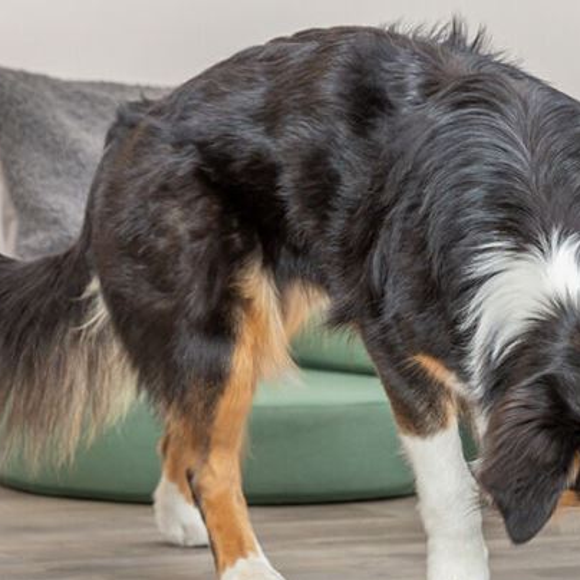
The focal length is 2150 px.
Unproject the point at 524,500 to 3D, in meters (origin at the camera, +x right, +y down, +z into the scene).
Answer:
(0.24, 0.21, 2.16)

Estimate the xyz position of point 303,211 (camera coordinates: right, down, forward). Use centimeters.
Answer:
(2, -10, 278)

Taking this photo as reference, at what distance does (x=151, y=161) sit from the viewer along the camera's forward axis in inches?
114

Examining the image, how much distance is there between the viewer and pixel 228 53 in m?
4.40

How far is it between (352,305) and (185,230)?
0.26 m

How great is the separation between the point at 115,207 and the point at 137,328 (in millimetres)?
169

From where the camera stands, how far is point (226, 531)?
2.85 meters

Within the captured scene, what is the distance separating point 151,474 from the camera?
147 inches

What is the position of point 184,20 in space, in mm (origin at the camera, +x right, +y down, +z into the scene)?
(-210, -538, 4362)

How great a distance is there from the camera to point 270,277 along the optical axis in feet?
9.44

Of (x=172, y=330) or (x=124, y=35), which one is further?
(x=124, y=35)

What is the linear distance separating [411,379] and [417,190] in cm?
24

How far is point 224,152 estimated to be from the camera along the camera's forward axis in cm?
285

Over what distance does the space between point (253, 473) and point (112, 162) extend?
2.83 ft

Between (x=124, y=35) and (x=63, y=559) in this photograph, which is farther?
(x=124, y=35)

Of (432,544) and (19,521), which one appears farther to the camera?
(19,521)

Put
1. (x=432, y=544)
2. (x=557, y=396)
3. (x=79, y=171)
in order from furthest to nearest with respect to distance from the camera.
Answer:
(x=79, y=171), (x=432, y=544), (x=557, y=396)

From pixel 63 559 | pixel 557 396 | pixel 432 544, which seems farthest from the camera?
pixel 63 559

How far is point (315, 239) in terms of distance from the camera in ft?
9.10

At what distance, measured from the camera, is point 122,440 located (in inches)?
147

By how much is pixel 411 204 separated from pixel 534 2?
210cm

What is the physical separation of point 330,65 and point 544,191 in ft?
1.36

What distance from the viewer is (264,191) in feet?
9.26
